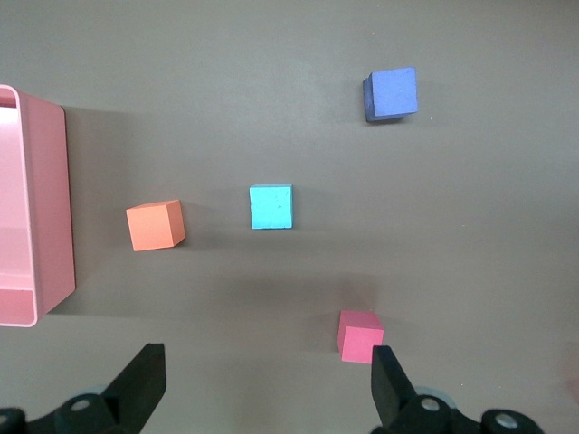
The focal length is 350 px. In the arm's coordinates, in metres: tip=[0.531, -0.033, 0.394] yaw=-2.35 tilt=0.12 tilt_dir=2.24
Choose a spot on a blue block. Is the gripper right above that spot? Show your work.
Blue block: at (272, 212)
Spot straight below the gripper: (288, 215)
Error right in the picture ≈ -0.022 m
Error up in the picture ≈ 0.005 m
Picture right, in the arm's axes = (cos(yaw), sin(yaw)) = (cos(-2.35), sin(-2.35)) = (-0.703, -0.711)
Picture up, in the arm's axes = (-sin(yaw), cos(yaw)) = (0.711, -0.703)
Move = error right × picture right + error up × picture up = -0.022 × (-0.703, -0.711) + 0.005 × (0.711, -0.703) = (0.019, 0.012) m
New position = tip + move = (0.531, -0.033) + (0.019, 0.012) = (0.550, -0.021) m
Length of the move = √(0.019² + 0.012²) = 0.022 m
Lined up (within 0.02 m)? 0.022 ≥ 0.02, so no
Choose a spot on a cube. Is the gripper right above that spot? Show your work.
Cube: at (156, 223)
Spot straight below the gripper: (288, 215)
Error right in the picture ≈ -0.190 m
Error up in the picture ≈ -0.007 m
Picture right, in the arm's axes = (cos(yaw), sin(yaw)) = (cos(-2.35), sin(-2.35)) = (-0.703, -0.711)
Picture up, in the arm's axes = (-sin(yaw), cos(yaw)) = (0.711, -0.703)
Move = error right × picture right + error up × picture up = -0.190 × (-0.703, -0.711) + (-0.007) × (0.711, -0.703) = (0.129, 0.140) m
New position = tip + move = (0.531, -0.033) + (0.129, 0.140) = (0.660, 0.107) m
Length of the move = √(0.129² + 0.140²) = 0.190 m
Lined up (within 0.02 m)? 0.190 ≥ 0.02, so no
